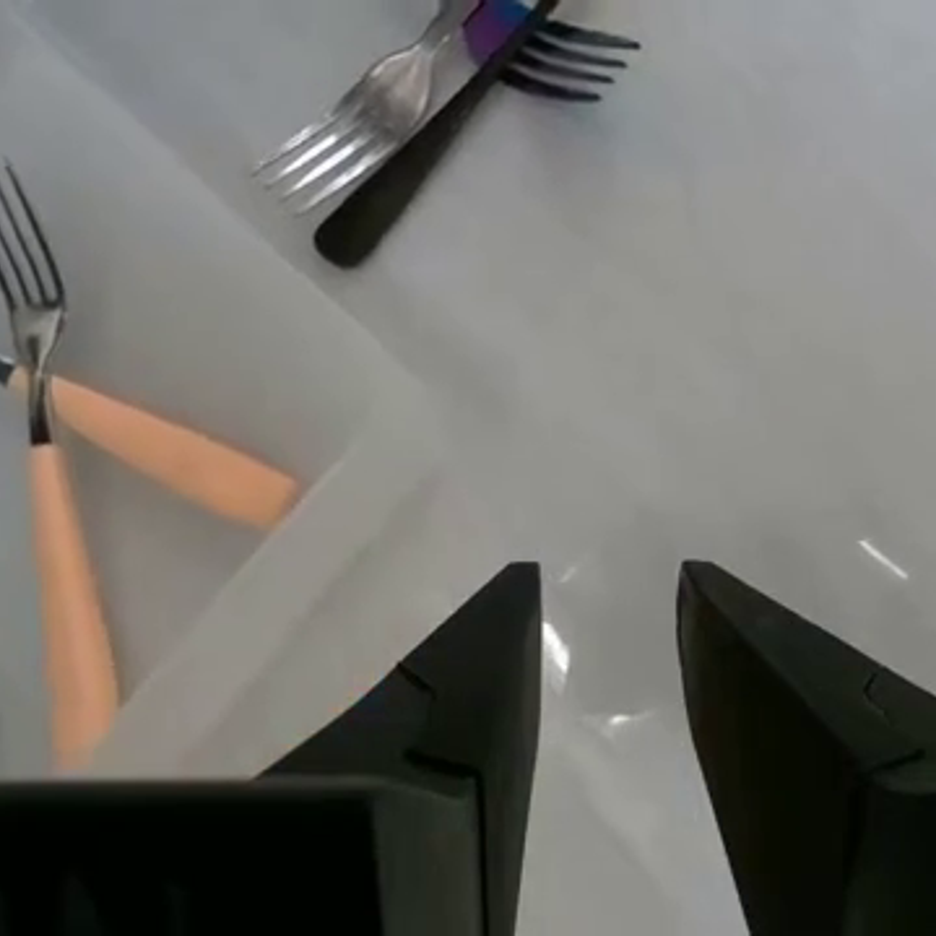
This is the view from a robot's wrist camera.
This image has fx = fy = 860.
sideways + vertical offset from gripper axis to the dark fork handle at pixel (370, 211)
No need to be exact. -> left 7 centimeters and up 4 centimeters
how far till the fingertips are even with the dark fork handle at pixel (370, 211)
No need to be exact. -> approximately 19 centimeters
